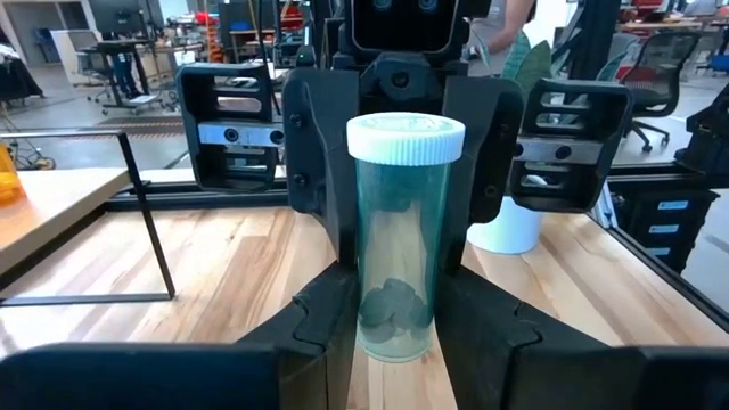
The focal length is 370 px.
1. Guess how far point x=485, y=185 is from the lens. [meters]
0.131 m.
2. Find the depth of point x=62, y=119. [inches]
165.7 in.
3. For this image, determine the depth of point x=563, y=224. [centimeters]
50.3 cm.
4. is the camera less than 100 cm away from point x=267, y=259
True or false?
True.
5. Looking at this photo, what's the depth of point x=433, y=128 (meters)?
0.081 m.
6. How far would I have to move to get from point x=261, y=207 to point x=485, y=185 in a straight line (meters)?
0.500 m.
